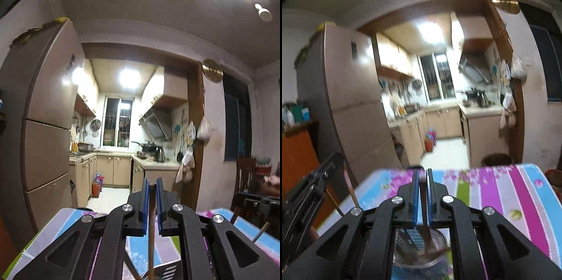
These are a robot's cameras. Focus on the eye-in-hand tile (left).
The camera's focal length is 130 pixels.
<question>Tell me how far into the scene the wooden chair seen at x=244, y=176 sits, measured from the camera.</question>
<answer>1.4 m</answer>
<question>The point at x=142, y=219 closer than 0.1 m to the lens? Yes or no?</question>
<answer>yes</answer>
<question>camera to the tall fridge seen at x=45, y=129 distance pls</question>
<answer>0.6 m</answer>
